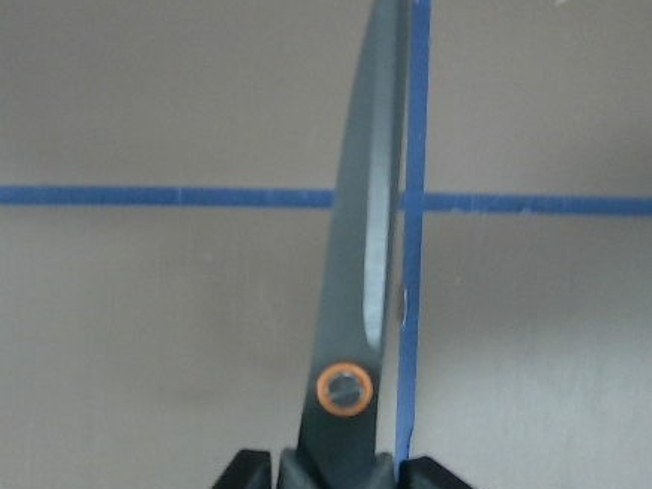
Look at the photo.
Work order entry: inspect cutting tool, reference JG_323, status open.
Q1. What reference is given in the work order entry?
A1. JG_323

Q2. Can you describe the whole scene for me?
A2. A closed pair of scissors with dark blades and an orange ring around the pivot points up the middle of the view. Dark gripper fingers show at the bottom edge. Behind them is a plain greyish surface crossed by blue lines.

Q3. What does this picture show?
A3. It shows a pair of dark-bladed scissors at a gripper, above a greyish surface marked with blue lines.

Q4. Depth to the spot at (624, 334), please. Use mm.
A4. It's 379 mm away.

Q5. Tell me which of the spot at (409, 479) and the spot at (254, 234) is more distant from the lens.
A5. The spot at (254, 234) lies farther out.

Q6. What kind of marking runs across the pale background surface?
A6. Blue stripes cross each other on it, one running side to side and one up and down.

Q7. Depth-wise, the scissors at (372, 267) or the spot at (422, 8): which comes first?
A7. Looks like the scissors at (372, 267).

